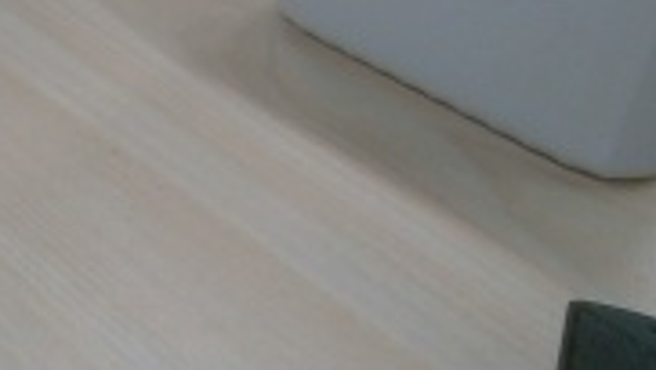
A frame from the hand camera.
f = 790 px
Question: Which is closest to the camera between the surface at <128, 255> and the surface at <581, 350>?
Answer: the surface at <581, 350>

Question: Which is closest to the camera between the surface at <117, 262> and the surface at <106, 81>?
Answer: the surface at <117, 262>

Question: The surface at <34, 128> — depth?
Answer: roughly 24.8cm

Question: Work out how far the surface at <67, 179> is from the camera's viewpoint.
Answer: roughly 23.2cm

